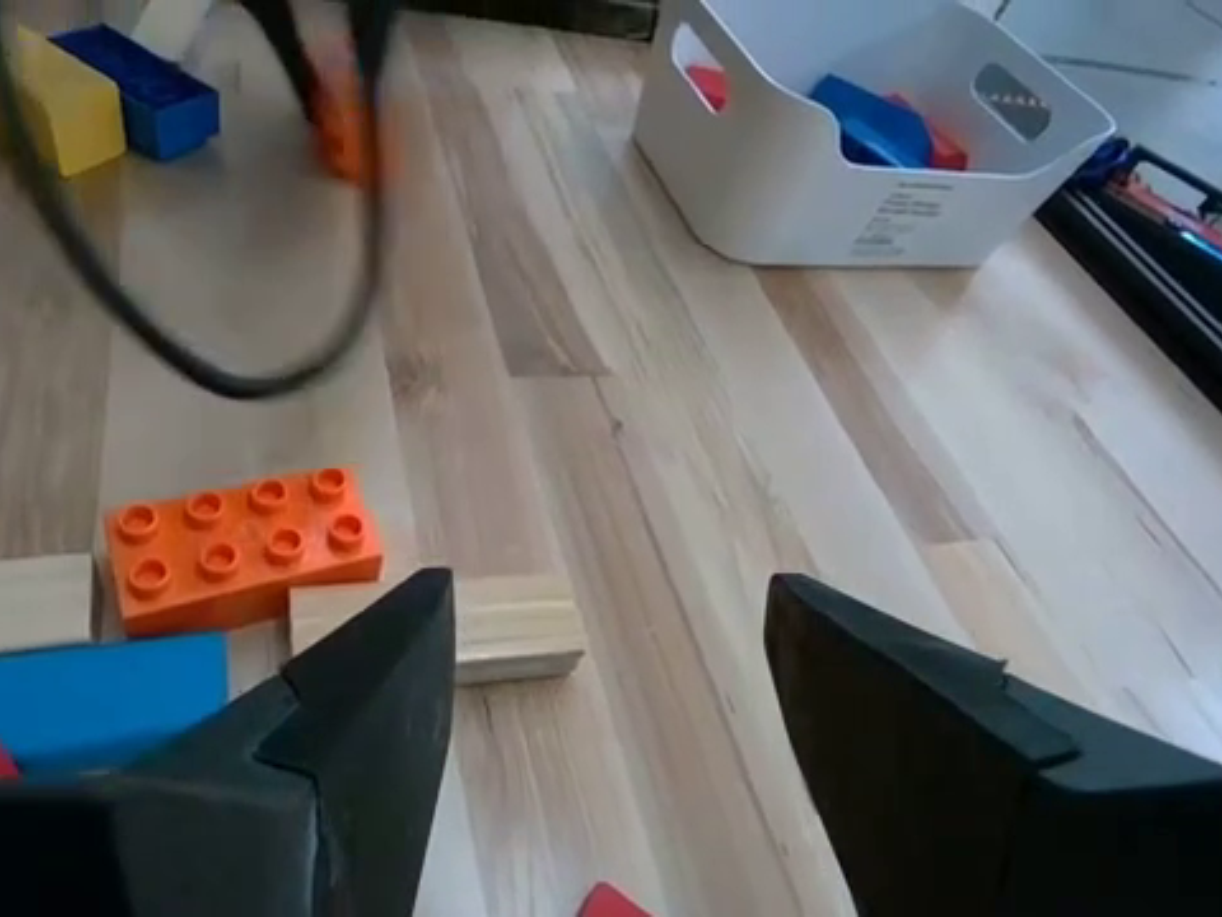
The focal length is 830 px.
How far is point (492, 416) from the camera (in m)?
0.28
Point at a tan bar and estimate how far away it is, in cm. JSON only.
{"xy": [518, 622], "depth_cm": 21.9}
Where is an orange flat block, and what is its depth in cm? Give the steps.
Pixel: (243, 541)
Endpoints: (113, 579), (376, 529)
Apparent size = √((376 − 113)² + (579 − 529)²) = 268 px
Actual size ≈ 6.3 cm
Depth = focal length × actual size ÷ apparent size = 830 × 6.3 ÷ 268 = 19.5 cm
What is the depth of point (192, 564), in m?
0.20
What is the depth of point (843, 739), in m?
0.08
